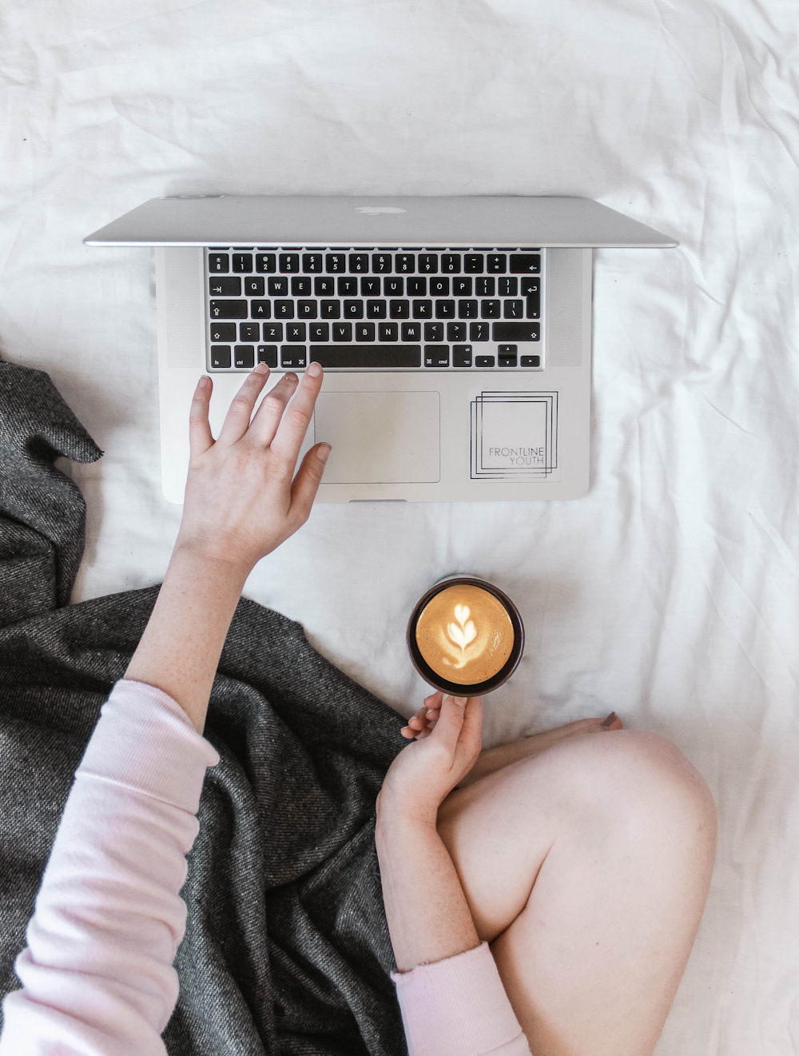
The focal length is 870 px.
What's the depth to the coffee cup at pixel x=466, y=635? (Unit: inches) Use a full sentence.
The camera is separated from the coffee cup at pixel x=466, y=635 by 24.9 in.
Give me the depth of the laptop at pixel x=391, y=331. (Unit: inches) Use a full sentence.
The estimated depth of the laptop at pixel x=391, y=331 from the camera is 25.1 in.
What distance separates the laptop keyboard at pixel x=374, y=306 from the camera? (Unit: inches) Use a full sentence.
The distance between the lens and the laptop keyboard at pixel x=374, y=306 is 25.0 in.
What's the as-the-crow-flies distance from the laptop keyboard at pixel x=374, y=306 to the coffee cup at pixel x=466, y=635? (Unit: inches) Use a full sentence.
From the laptop keyboard at pixel x=374, y=306 to the coffee cup at pixel x=466, y=635 it is 9.9 in.
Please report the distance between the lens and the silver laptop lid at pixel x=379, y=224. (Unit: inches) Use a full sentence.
Seen from the camera, the silver laptop lid at pixel x=379, y=224 lies at a depth of 22.6 in.
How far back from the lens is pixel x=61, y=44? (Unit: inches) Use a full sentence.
The estimated depth of pixel x=61, y=44 from the camera is 25.8 in.
